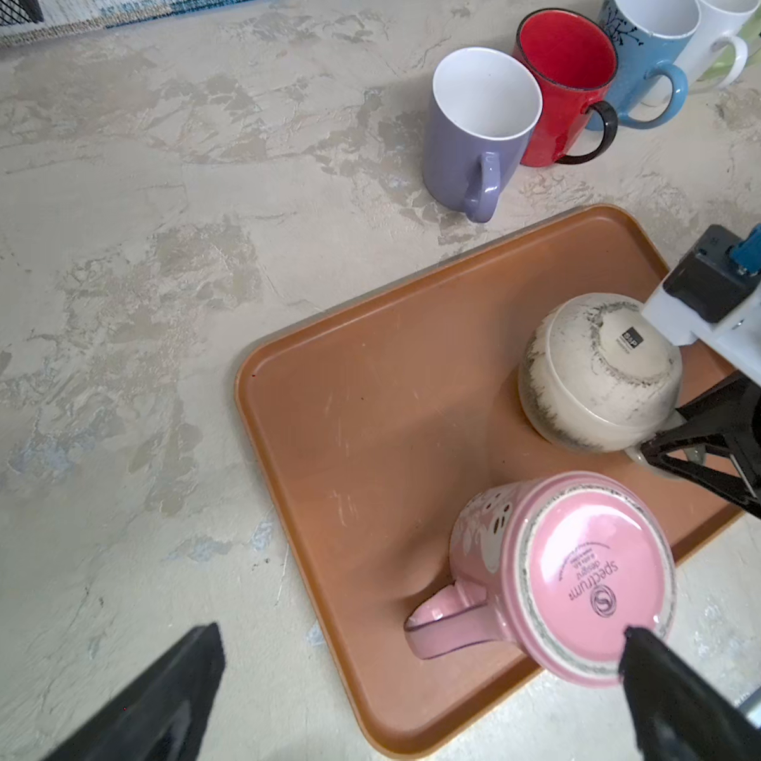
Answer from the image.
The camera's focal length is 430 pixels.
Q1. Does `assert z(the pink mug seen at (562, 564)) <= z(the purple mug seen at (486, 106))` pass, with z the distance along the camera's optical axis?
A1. Yes.

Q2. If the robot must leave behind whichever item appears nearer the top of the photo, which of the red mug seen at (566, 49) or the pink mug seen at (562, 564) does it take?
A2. The pink mug.

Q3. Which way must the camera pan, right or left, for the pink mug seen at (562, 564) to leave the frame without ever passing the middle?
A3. Left.

